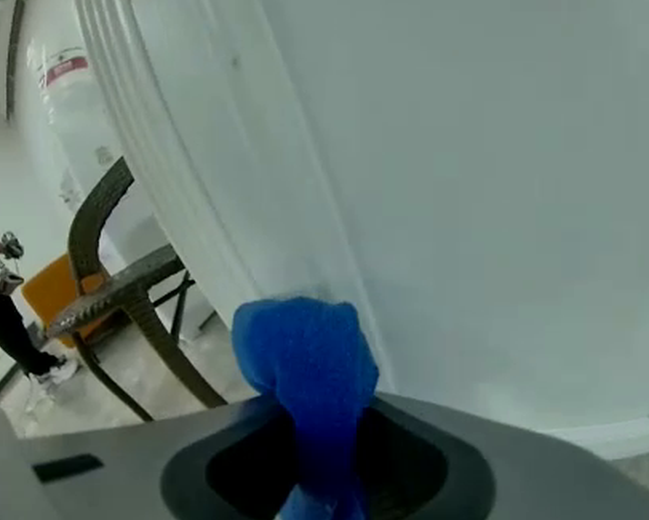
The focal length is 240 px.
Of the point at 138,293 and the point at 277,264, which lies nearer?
the point at 277,264

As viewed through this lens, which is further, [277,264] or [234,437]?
[277,264]

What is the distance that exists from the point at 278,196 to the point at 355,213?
2.8 cm

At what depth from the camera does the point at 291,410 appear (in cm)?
7.5

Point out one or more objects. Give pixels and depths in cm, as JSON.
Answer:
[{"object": "white cabinet door", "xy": [525, 160], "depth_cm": 5.1}, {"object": "blue cloth", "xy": [307, 367], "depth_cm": 7.8}]

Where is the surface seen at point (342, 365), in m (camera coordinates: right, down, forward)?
(0.006, 0.036, 0.078)

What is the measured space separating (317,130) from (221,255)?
7.3 cm

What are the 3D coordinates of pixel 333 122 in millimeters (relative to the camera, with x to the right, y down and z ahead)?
(2, -40, 65)

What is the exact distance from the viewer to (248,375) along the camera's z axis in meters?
0.091

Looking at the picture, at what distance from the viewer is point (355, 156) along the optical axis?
0.068m

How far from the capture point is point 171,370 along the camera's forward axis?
236mm

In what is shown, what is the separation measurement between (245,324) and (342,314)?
0.041m

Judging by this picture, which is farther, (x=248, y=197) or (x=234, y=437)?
(x=248, y=197)

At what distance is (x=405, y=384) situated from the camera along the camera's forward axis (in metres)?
0.122

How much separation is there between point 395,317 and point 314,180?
0.063 m

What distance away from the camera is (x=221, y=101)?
0.231ft

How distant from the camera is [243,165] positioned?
0.266ft

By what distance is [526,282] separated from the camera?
67 millimetres
